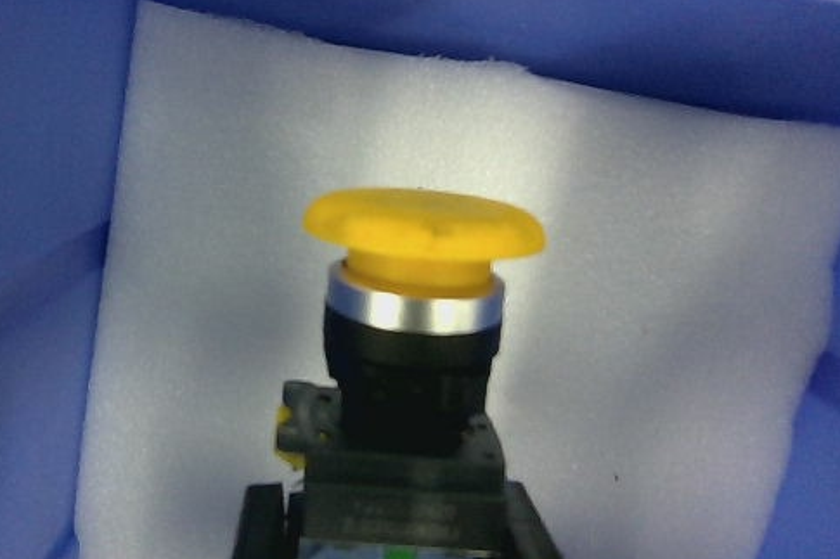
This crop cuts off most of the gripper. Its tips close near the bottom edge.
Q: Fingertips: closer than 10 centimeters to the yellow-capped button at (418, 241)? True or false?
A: True.
